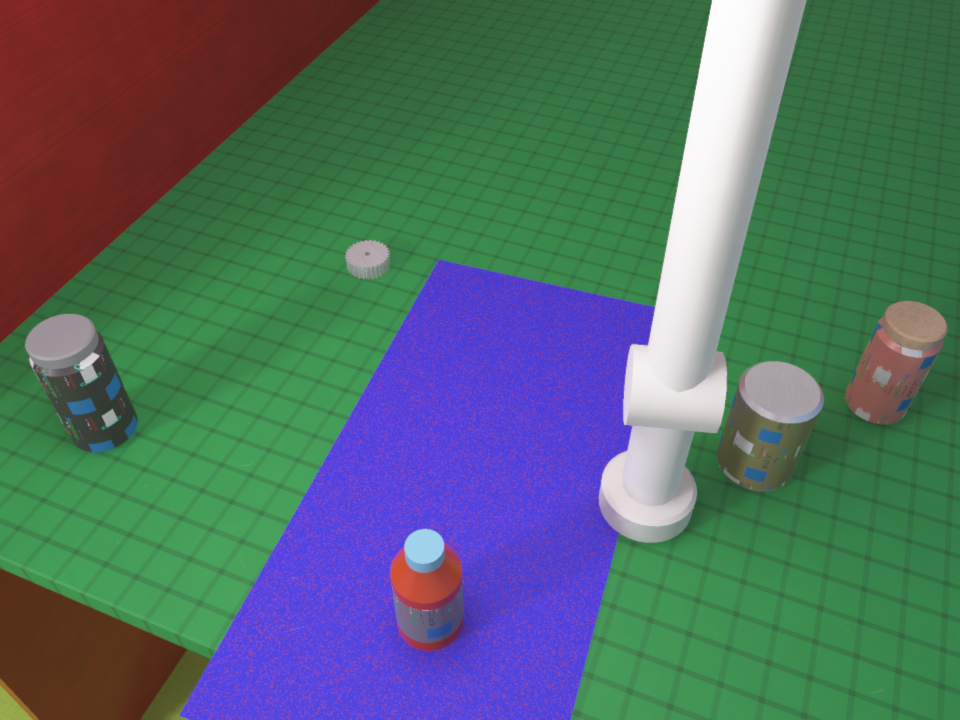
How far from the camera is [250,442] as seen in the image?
874 mm

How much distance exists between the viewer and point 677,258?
1.966 ft

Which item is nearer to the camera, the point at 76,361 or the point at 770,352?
the point at 76,361

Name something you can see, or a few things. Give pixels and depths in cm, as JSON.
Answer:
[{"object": "can", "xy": [769, 425], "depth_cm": 76.3}, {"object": "jar", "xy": [81, 382], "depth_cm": 79.0}]

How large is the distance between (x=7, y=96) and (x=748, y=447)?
2.663 feet

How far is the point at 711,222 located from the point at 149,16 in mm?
793

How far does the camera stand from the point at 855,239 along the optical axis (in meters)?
1.098

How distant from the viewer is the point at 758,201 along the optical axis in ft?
3.782

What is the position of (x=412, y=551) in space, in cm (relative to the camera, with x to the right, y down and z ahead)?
(-5.1, 14.4, 65.4)

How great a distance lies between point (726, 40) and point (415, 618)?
1.538 feet

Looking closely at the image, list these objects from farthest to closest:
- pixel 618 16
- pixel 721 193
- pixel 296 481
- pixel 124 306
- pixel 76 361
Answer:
pixel 618 16 → pixel 124 306 → pixel 296 481 → pixel 76 361 → pixel 721 193

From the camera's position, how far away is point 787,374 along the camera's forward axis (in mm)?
789

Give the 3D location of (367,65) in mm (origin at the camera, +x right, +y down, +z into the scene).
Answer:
(-181, -474, 1403)

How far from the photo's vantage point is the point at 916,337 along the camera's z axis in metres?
0.802

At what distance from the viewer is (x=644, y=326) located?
0.988 metres

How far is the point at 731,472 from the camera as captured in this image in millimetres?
832

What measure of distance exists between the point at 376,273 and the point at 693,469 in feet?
1.432

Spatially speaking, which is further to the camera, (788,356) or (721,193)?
(788,356)
